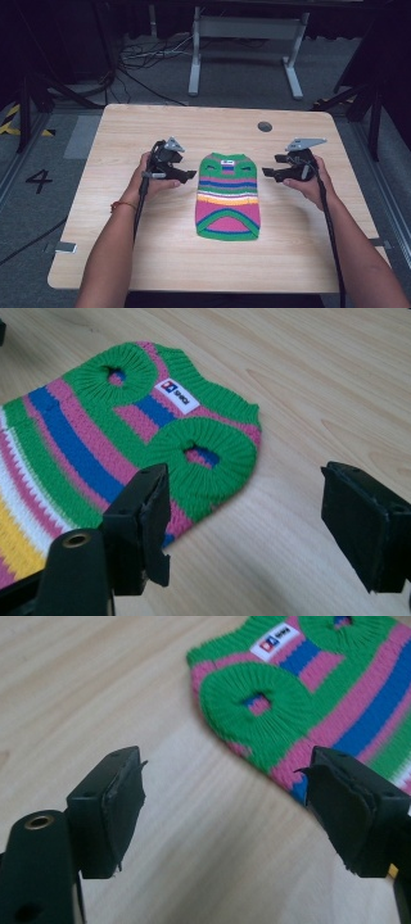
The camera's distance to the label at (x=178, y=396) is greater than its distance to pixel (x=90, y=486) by 35 millimetres.
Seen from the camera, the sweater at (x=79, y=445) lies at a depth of 189 millimetres.
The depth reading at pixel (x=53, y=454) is 185 millimetres.
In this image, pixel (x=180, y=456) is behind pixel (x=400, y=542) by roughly 112 millimetres.
